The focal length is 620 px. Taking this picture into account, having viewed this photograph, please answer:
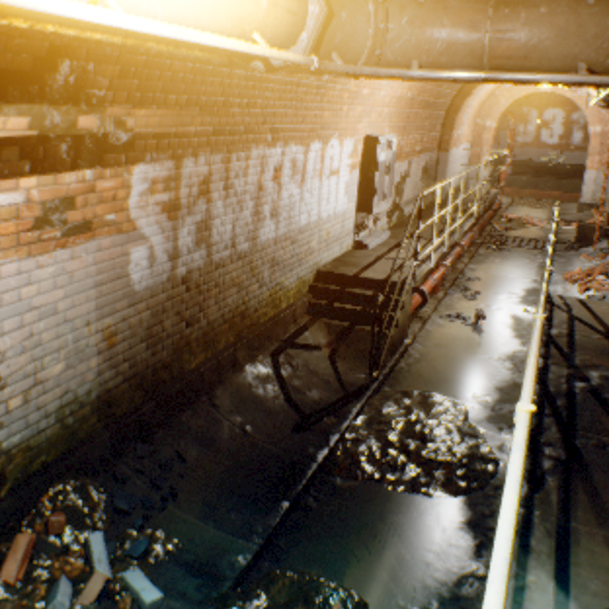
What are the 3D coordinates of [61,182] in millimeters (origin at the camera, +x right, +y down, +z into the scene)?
(-1650, -845, 4189)

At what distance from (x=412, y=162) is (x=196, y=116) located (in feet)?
30.5

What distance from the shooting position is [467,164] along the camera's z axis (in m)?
20.4

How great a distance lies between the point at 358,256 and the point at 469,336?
2.15 meters

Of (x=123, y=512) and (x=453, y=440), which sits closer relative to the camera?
(x=123, y=512)

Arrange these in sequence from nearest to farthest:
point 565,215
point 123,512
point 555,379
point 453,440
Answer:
1. point 123,512
2. point 555,379
3. point 453,440
4. point 565,215

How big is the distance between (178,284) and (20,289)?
6.20 feet

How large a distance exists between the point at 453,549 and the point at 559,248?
485 inches

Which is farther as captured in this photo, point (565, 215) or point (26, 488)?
point (565, 215)

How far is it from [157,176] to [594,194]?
1931cm

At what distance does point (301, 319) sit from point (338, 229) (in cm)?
199

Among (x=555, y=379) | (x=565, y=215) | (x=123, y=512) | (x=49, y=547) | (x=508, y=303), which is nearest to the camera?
(x=49, y=547)

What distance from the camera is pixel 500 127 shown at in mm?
35078

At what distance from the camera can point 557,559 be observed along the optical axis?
3.54 metres

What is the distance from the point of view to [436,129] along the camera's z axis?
613 inches

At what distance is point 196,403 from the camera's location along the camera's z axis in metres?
6.18

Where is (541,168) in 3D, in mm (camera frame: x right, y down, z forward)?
(13348, -7778, 34643)

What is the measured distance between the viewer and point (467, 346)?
9303 millimetres

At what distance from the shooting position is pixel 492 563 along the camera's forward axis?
1.66 m

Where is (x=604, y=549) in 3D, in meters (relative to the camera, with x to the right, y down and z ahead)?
(1.69, 1.36, 3.63)

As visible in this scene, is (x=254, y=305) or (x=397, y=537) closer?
(x=397, y=537)

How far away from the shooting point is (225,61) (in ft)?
10.6

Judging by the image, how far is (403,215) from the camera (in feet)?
45.3
